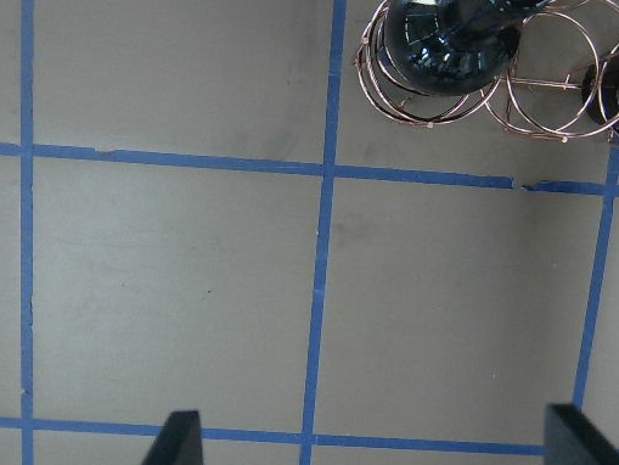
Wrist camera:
How far are the pincers' tips from the bottle at <455, 16>? Measure in millimeters. Leave out the unit.
181
